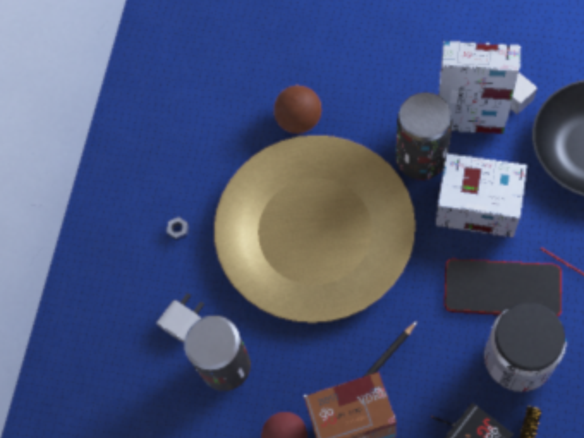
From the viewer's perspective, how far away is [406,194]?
135.1cm

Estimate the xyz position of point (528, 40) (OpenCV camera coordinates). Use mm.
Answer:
(340, -257, 1451)

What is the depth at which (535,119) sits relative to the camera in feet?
4.480

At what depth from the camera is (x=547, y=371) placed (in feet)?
3.874

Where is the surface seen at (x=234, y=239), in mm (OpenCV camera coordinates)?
(-77, 28, 1356)

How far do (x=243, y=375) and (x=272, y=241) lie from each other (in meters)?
0.194

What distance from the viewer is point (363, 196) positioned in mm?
1374

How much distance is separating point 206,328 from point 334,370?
0.191m

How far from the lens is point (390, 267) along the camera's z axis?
132.0 centimetres

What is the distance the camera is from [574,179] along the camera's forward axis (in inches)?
53.27

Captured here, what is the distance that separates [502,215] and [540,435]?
27.6 cm

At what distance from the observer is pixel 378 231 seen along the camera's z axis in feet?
4.434

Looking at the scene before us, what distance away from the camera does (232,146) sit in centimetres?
142.5

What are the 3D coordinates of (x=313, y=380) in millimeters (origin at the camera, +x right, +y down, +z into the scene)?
(28, 206, 1289)

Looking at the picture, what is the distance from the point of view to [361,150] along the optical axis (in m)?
1.382
